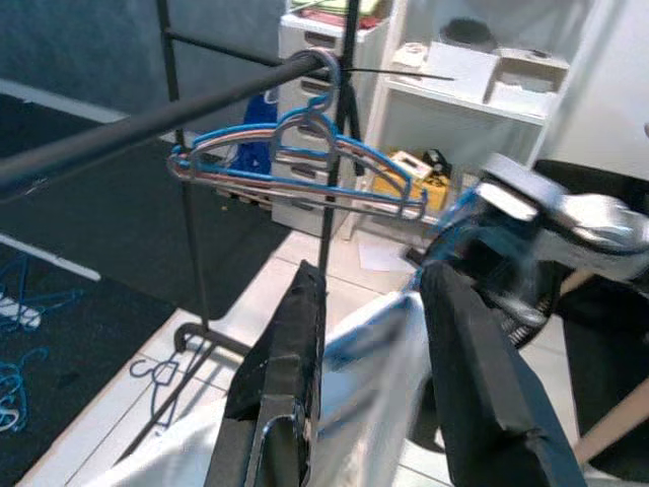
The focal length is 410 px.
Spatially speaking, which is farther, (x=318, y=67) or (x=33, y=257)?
(x=33, y=257)

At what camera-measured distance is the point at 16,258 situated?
4.271 feet

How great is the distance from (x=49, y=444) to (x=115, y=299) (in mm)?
432

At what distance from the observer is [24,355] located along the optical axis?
105.8 centimetres

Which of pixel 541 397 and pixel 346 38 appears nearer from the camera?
pixel 541 397

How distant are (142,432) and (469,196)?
35.07 inches

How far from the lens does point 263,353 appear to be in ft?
0.237

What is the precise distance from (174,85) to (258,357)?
2.559ft

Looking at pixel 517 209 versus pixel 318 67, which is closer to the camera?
pixel 517 209

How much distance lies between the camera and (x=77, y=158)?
0.237 metres

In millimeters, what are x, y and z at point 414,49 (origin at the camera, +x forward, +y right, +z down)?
(1440, 306, -684)

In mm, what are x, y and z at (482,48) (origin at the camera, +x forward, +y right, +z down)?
(1308, 497, -625)

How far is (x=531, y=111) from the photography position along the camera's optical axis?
134.4cm

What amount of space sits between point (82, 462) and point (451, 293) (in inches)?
43.79

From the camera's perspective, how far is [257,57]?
650 millimetres

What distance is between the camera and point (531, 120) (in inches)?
51.43

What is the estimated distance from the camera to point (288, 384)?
65mm

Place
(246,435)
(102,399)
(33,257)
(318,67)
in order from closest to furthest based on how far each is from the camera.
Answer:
(246,435), (318,67), (102,399), (33,257)

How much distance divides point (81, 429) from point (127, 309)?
0.359 meters

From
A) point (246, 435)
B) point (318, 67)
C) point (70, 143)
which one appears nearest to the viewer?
point (246, 435)

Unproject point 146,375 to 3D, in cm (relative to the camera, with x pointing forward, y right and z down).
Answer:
(108.6, -48.4, 35.7)

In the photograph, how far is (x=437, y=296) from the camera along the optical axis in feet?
0.307

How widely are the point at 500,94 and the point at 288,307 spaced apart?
4.904 feet
